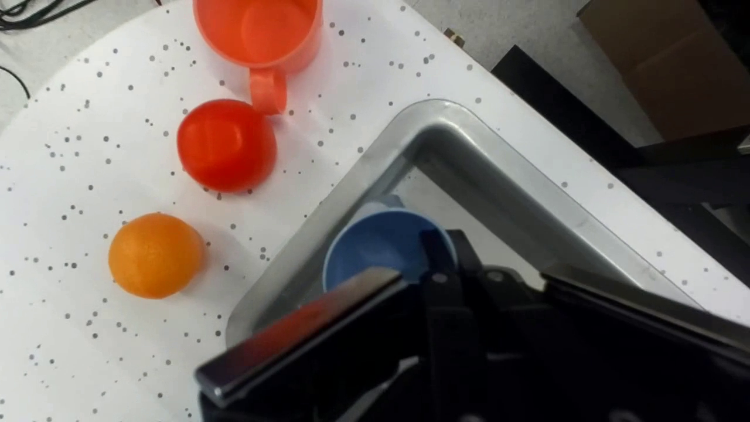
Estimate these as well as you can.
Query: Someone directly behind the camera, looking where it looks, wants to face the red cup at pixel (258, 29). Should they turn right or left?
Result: left
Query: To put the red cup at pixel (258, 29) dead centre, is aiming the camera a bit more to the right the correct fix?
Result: no
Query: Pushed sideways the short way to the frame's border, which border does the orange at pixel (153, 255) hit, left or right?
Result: left
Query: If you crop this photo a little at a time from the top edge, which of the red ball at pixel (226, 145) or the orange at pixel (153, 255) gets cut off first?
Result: the red ball
